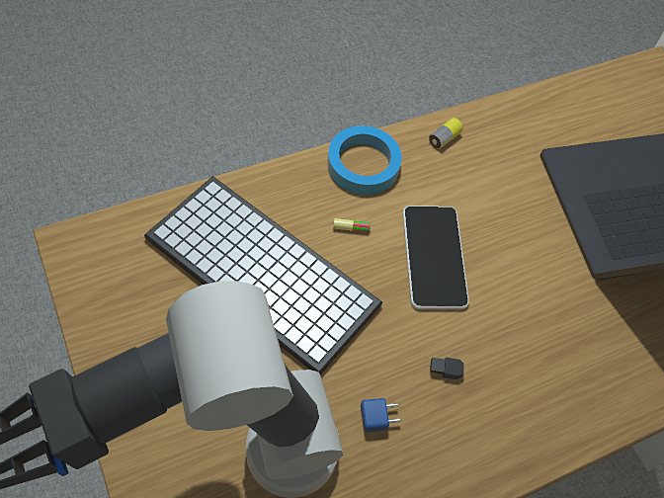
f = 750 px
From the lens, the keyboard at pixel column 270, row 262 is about 99.0 centimeters away.
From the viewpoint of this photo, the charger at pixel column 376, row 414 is 89.1 centimeters away.
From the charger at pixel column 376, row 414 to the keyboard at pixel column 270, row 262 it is 24.5 centimeters.
